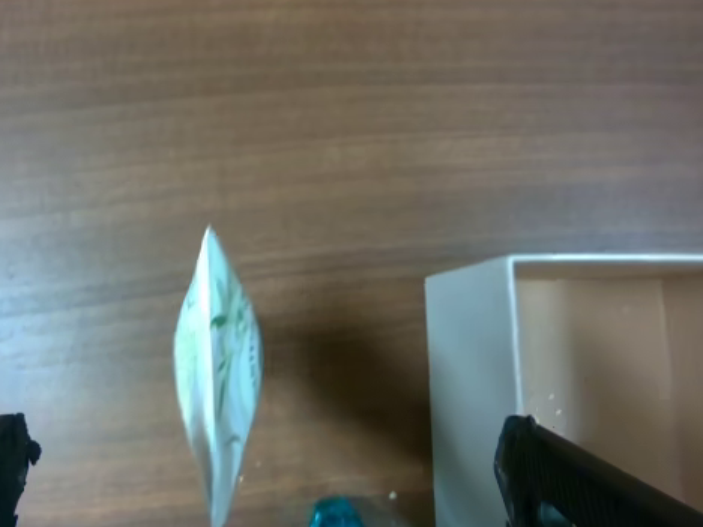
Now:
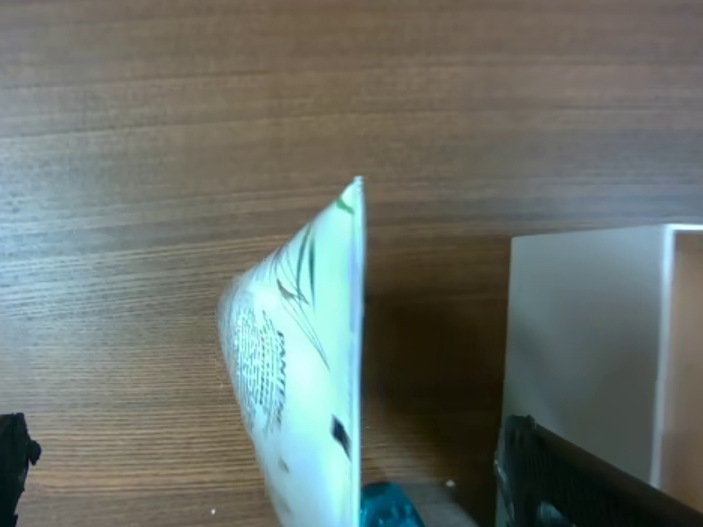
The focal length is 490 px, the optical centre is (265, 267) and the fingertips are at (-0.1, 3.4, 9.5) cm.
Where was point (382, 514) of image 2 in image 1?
[329, 523]
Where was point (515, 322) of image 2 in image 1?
[432, 347]
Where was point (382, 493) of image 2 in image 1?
[332, 504]
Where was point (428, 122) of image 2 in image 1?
[348, 189]
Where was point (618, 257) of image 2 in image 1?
[485, 286]
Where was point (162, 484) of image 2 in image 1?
[138, 510]
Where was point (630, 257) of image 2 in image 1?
[491, 285]
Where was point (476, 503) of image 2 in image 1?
[415, 514]
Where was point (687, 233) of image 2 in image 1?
[523, 262]
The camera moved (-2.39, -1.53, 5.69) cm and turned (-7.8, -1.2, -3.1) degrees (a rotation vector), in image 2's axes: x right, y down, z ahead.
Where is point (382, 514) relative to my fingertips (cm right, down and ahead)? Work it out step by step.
Match in image 1: (329, 523)
Lens distortion: small
Without the rotation = (329, 523) rotated by (7.8, 1.2, 3.1) degrees = (324, 447)
Parallax in y = 447 - 514 = -67 px
Pixels from centre = 447 - 267 = 180 px
Depth = (focal length * move down - pixels from centre * move ahead) / parallax = (490 * (-1.53) - 180 * 5.69) / (-67) = (-749.7 - 1024.2) / (-67) = -1773.9 / (-67) = 26.5 cm
Right of the camera ~ 6.3 cm
Down from the camera ~ 13.6 cm
From the fingertips = (right, down, depth) - fingertips = (6.3, 13.6, 26.5) - (-0.1, 3.4, 9.5) = (6.4, 10.2, 17.0) cm
Between the fingers? no
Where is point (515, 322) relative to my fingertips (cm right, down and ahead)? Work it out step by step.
Match in image 1: (432, 347)
Lens distortion: small
Without the rotation = (432, 347) rotated by (7.8, 1.2, 3.1) degrees = (438, 289)
Parallax in x = 438 - 515 = -77 px
Pixels from centre = 438 - 265 = 173 px
Depth = (focal length * move right - pixels from centre * move ahead) / parallax = (490 * (-2.39) - 173 * 5.69) / (-77) = (-1171.1 - 984.37) / (-77) = -2155.47 / (-77) = 28.0 cm
Right of the camera ~ 14.5 cm
Down from the camera ~ 3.2 cm
From the fingertips = (right, down, depth) - fingertips = (14.5, 3.2, 28.0) - (-0.1, 3.4, 9.5) = (14.6, -0.2, 18.5) cm
Between the fingers? no
